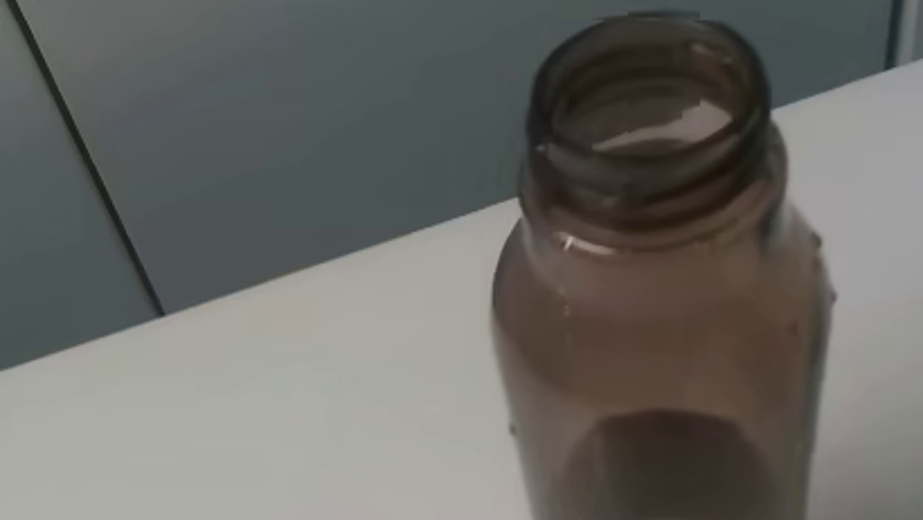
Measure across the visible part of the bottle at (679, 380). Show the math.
True size ~ 6.6 cm
Edge pixels: (496, 357), (820, 398)
Size in pixels = sqrt((820 - 496)**2 + (398 - 357)**2) = 327 px
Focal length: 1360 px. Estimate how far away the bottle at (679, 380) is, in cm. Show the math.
Depth = focal length * true size / size in pixels = 1360 * 6.6 / 327 = 27.4 cm
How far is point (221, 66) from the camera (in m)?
0.621
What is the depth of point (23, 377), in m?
0.523
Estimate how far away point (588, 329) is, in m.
0.257
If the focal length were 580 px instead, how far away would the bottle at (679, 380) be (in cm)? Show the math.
Depth = focal length * true size / size in pixels = 580 * 6.6 / 327 = 11.7 cm
